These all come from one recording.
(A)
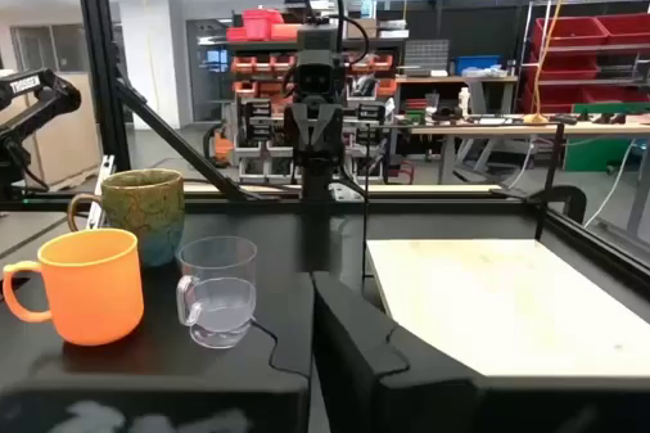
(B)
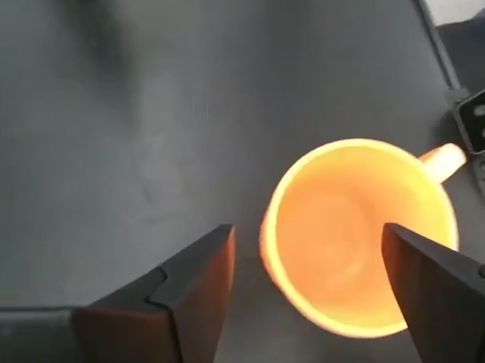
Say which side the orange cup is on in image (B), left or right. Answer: Right.
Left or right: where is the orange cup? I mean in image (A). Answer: Left.
